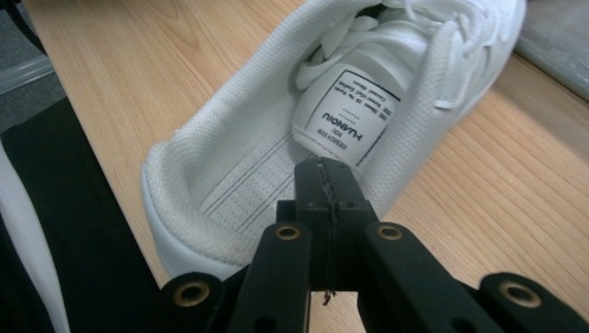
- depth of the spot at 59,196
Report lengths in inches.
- 9.2 inches
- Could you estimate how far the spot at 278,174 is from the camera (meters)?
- 0.183 meters
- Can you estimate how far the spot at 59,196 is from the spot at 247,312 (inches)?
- 10.0 inches
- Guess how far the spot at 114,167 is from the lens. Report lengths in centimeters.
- 19.1 centimeters
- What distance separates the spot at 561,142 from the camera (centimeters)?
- 20.1 centimeters
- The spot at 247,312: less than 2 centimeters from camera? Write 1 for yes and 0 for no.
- 0
